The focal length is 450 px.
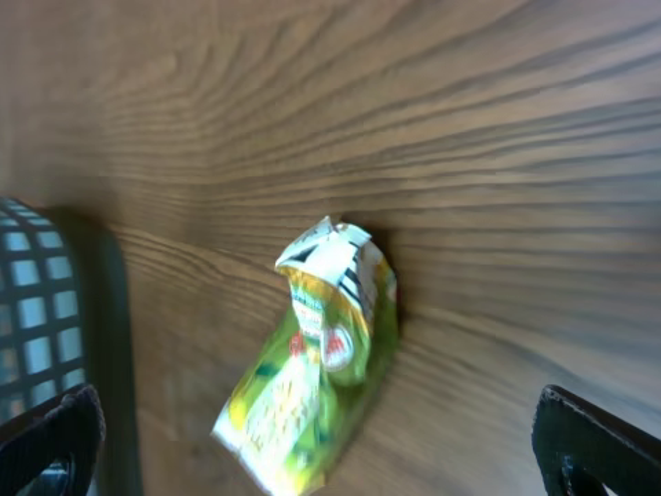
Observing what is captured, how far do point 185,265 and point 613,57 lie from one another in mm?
262

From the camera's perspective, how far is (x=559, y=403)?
0.086 m

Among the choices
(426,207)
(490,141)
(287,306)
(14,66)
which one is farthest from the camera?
(14,66)

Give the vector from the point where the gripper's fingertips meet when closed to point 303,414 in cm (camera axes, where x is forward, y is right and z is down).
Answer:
(8.1, -0.7, 3.1)

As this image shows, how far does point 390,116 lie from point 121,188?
26.2 centimetres

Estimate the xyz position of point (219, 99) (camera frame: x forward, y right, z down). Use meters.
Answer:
(0.253, -0.064, -0.085)

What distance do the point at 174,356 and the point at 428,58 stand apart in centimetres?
27.9

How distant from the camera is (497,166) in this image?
0.509 feet

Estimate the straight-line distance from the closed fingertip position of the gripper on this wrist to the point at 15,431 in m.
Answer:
0.054

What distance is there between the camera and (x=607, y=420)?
0.076 meters

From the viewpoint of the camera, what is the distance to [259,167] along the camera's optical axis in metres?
0.238

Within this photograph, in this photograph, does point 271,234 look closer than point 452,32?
No

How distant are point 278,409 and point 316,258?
70 millimetres

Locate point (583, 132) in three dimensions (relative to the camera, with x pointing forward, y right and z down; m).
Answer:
(0.137, 0.076, -0.035)

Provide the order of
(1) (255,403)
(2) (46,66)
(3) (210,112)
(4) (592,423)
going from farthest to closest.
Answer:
1. (2) (46,66)
2. (3) (210,112)
3. (1) (255,403)
4. (4) (592,423)

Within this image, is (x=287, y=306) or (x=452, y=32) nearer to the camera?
(x=452, y=32)

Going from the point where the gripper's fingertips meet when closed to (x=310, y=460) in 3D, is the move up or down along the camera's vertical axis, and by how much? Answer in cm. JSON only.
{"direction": "down", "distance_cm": 5.5}

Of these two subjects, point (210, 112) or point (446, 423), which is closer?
point (446, 423)

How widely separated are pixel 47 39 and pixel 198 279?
32.1cm

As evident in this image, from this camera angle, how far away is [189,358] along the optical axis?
322mm

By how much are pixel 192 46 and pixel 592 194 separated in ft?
0.759

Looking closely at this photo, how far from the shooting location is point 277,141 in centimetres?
22.6

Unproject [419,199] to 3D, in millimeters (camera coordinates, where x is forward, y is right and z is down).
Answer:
(177, 35, -19)

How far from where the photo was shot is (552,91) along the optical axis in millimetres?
140

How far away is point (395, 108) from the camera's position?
0.178m

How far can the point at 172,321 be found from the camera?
0.332 m

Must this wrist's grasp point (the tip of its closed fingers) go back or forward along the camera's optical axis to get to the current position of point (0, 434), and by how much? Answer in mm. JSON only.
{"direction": "back", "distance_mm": 27}
